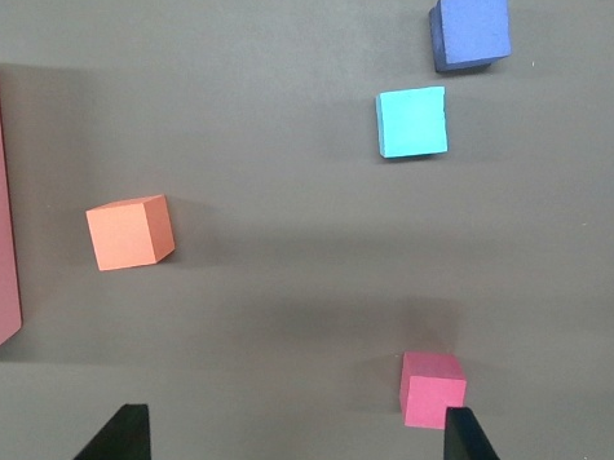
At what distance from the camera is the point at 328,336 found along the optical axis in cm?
56.8

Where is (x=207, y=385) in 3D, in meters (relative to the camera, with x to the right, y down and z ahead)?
(-0.116, 0.182, 0.591)

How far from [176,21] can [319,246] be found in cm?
27.5

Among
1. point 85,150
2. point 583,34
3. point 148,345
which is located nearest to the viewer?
point 583,34

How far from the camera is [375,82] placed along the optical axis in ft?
1.673

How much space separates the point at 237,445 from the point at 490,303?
1.122ft

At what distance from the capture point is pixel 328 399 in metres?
0.583

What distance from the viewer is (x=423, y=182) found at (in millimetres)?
527

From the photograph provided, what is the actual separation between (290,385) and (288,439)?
0.071 meters

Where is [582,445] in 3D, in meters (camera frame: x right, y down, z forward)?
(0.324, 0.254, 0.571)

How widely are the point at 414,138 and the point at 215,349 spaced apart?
1.067 ft

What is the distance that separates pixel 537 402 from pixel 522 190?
0.249 m

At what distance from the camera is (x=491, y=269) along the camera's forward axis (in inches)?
21.21

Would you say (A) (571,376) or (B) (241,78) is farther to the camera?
(A) (571,376)

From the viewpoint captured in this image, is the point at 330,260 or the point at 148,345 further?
the point at 148,345

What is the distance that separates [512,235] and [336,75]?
253mm

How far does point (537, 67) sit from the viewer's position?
1.625 ft

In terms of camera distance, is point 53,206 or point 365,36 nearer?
point 365,36

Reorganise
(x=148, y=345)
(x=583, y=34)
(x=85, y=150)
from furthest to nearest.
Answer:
(x=148, y=345)
(x=85, y=150)
(x=583, y=34)

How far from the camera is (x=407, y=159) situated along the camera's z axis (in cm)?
52.3

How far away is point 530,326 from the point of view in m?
0.548

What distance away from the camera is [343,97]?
0.516 metres

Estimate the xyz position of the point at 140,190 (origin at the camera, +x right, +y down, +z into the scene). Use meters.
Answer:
(-0.180, -0.043, 0.551)
